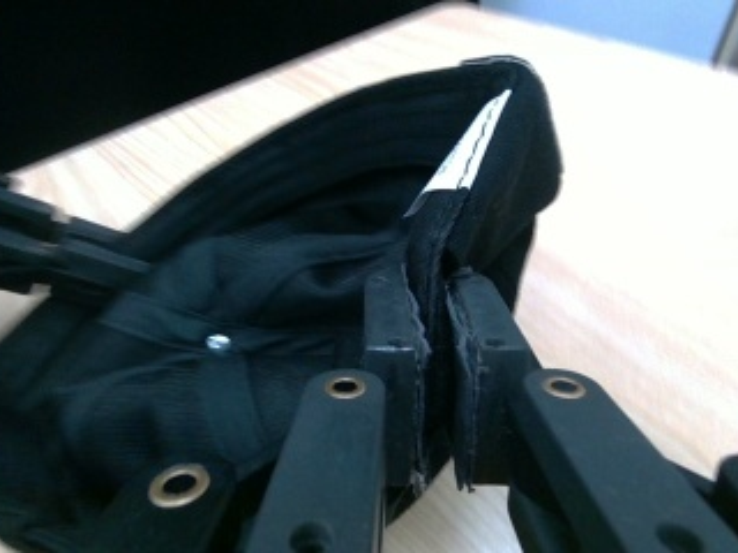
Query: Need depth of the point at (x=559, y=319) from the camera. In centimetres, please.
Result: 23.0 centimetres
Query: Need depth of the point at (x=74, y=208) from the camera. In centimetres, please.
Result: 33.1 centimetres
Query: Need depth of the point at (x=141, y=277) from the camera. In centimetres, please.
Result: 20.9 centimetres
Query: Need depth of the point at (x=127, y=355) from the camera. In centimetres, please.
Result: 19.3 centimetres
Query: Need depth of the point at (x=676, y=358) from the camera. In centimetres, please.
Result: 20.9 centimetres
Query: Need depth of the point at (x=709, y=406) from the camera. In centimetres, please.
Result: 19.2 centimetres
